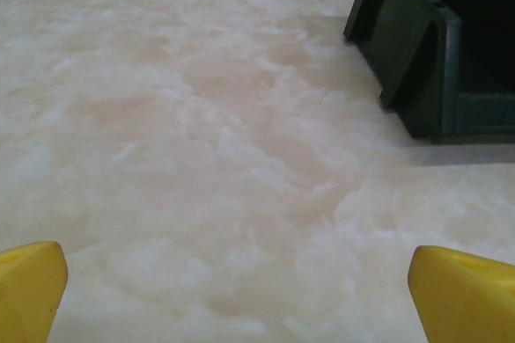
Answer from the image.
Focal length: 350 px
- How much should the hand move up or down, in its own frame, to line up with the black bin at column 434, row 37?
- 36 millimetres up
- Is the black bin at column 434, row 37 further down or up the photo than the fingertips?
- up
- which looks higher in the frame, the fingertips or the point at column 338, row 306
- the fingertips
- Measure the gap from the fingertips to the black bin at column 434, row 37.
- ~179 millimetres
